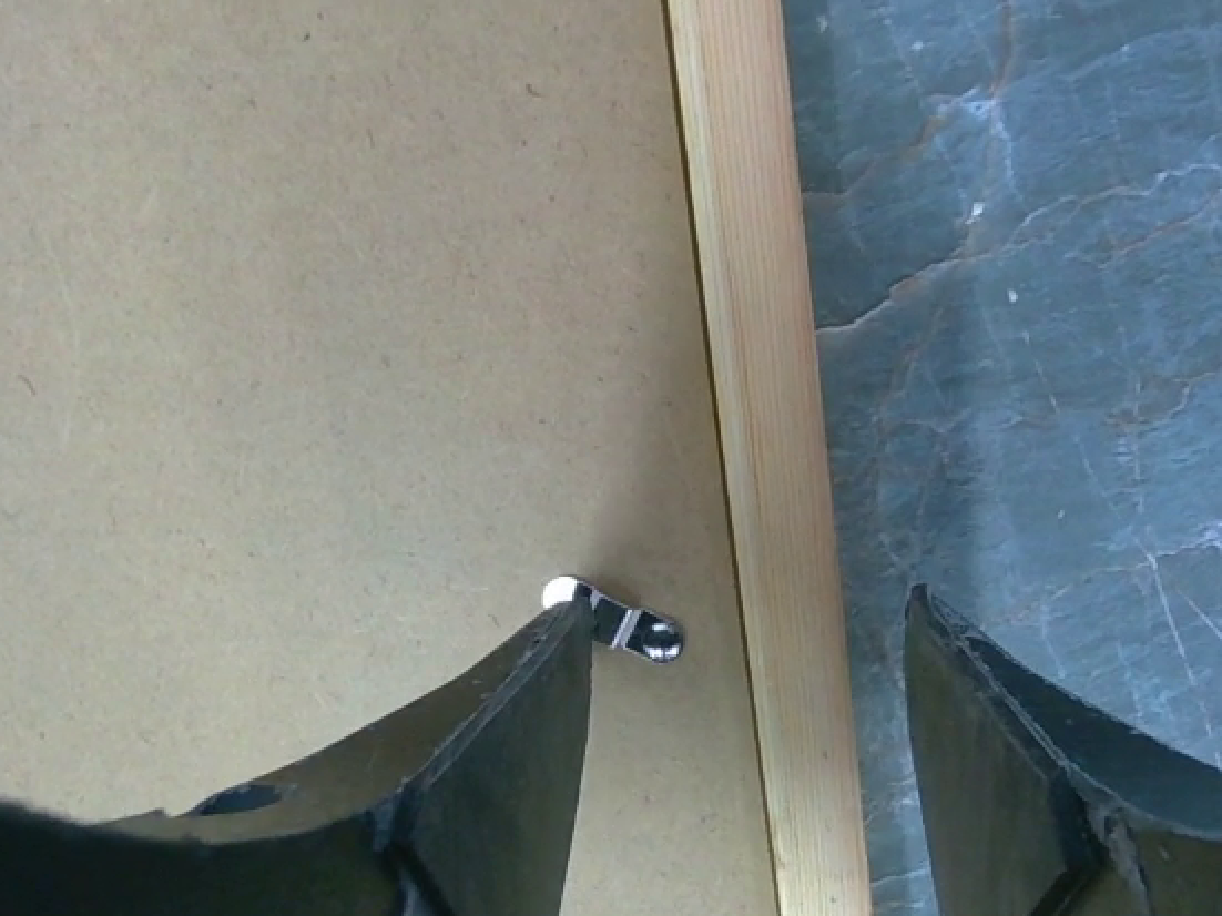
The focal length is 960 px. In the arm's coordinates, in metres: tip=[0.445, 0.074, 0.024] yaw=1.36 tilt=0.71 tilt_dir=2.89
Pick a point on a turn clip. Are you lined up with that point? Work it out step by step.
Turn clip: at (628, 626)
Spot straight below the gripper: (747, 605)
Error right in the image ~ -0.020 m
Error up in the image ~ -0.005 m
Image right, in the arm's axes = (cos(yaw), sin(yaw)) = (cos(1.36), sin(1.36)) = (0.209, 0.978)
Image up, in the arm's axes = (-sin(yaw), cos(yaw)) = (-0.978, 0.209)
Move = error right * image right + error up * image up = -0.020 * (0.209, 0.978) + (-0.005) * (-0.978, 0.209) = (0.001, -0.021) m
Target = tip + move = (0.445, 0.074) + (0.001, -0.021) = (0.446, 0.053) m
Length of the move = sqrt(0.001**2 + (-0.021)**2) = 0.021 m
Lined up (within 0.02 m)? 0.021 >= 0.02, so no
